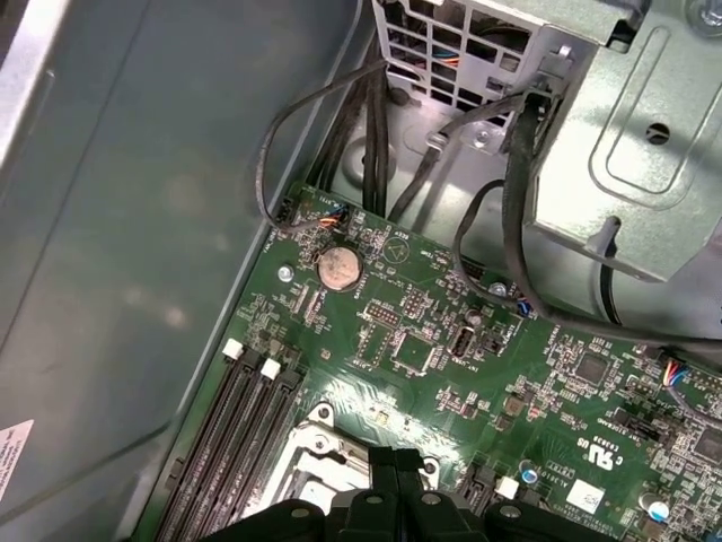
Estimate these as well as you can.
> distance camera the spot at pixel (61, 247)
Answer in inches. Answer in JSON.
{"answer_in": 4.2}
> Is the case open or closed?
The case is open, so the parts inside can be seen.
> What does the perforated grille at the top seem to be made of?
It seems to be made of metal.
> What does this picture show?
It shows the inside of a computer or server case, with a green circuit board, dark cables and metal panels, and a black gripper at the bottom edge.
> How far is the point at pixel (632, 125) from where the picture was taken in inches? Answer in JSON.
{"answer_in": 4.7}
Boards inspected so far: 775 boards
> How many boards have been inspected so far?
775 boards
> Please give distance of the point at pixel (632, 125) from the spot at pixel (61, 247). Answer in inches. Answer in JSON.
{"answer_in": 5.9}
